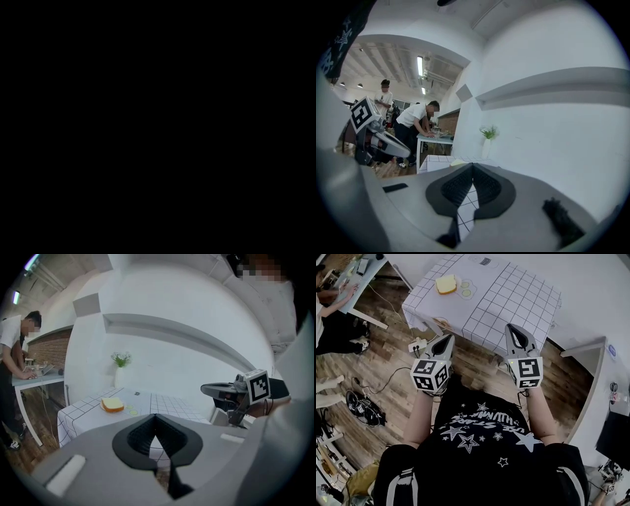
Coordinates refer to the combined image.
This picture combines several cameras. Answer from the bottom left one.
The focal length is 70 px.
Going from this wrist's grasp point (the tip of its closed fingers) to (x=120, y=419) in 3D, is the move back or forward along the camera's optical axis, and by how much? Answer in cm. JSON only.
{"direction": "forward", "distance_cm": 19.7}

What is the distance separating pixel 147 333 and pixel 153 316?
188mm

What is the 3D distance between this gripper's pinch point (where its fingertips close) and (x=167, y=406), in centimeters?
48.0

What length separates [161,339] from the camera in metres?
0.72

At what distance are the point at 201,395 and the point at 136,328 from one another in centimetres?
108.0

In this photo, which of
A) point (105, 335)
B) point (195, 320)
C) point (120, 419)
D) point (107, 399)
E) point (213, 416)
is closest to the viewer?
point (120, 419)

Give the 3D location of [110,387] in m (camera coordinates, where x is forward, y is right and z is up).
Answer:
(0.648, -0.439, -0.089)

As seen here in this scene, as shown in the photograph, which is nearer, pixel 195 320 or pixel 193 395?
pixel 195 320

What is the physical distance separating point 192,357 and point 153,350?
432 mm

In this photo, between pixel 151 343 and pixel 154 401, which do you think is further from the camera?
pixel 151 343

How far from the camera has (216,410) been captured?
0.83m

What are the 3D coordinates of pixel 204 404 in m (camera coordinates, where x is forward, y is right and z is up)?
(0.838, 0.638, -0.333)

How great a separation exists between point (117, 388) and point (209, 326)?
113.7cm

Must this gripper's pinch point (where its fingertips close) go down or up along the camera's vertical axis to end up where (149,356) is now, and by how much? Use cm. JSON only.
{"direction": "up", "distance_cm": 28.2}

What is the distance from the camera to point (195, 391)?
2.652ft

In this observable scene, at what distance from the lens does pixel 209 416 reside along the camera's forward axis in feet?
2.86

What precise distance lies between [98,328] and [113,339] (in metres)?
0.20

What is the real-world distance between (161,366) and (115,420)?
24.27 inches

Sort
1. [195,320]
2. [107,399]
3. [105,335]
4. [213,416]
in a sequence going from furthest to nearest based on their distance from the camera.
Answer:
[213,416], [105,335], [195,320], [107,399]

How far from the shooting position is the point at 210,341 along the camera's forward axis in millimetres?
700

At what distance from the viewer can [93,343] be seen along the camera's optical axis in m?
0.55

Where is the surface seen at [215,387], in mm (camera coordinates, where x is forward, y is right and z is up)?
(185, 176, -25)

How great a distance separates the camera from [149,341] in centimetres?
72.0

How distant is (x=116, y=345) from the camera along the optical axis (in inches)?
27.94

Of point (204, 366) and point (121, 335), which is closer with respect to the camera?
point (121, 335)

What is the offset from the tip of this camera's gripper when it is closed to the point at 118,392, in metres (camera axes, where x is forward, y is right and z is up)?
(0.494, -0.338, -0.067)

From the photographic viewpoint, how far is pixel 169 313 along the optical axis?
540mm
